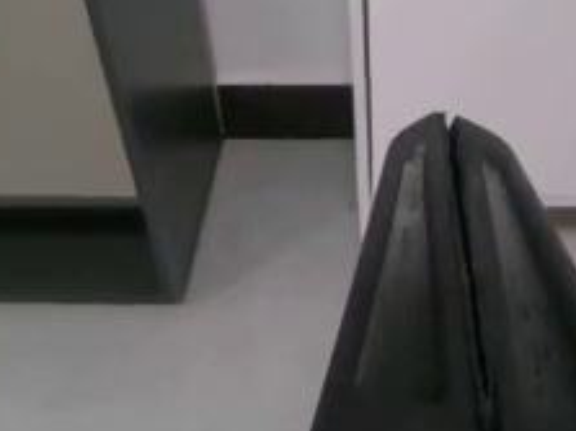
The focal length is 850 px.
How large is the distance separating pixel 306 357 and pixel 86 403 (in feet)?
0.712

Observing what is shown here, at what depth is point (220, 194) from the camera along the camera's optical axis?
1023mm

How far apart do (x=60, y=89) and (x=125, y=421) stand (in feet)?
1.062

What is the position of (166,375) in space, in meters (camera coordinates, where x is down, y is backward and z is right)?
(0.159, -0.866, -0.118)

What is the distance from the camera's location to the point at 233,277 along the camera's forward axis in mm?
945

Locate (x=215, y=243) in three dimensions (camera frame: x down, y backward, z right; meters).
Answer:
(0.032, -0.975, -0.079)

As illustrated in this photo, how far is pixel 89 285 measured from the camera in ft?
2.973

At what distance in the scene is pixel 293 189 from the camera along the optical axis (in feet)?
3.348

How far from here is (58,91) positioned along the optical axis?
73.0cm

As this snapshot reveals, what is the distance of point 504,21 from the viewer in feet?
2.132

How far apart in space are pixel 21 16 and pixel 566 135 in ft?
1.517

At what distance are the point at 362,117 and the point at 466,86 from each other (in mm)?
93

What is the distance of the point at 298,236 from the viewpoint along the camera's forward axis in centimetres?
97.2

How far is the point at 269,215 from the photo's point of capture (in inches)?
39.23

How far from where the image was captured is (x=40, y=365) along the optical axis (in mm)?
886

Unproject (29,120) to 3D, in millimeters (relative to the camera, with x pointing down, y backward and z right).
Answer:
(-83, -754, -221)
